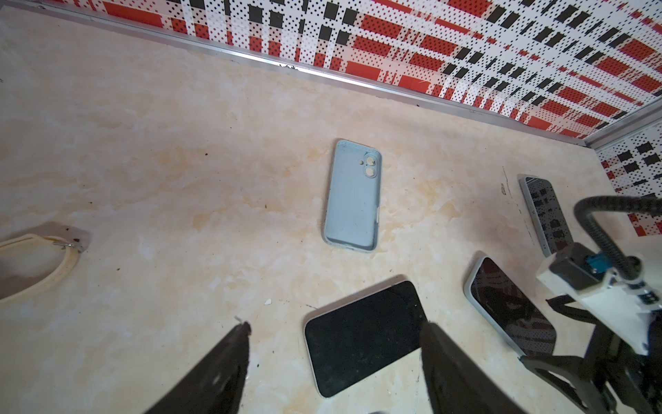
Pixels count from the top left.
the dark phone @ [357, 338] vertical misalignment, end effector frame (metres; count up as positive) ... -0.149
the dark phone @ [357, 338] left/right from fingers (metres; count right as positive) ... +0.025
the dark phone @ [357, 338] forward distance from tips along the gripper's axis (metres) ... 0.105
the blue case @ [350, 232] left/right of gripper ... right
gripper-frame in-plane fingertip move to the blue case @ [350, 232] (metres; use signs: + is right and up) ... (+0.022, -0.079)
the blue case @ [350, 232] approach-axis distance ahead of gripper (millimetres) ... 195
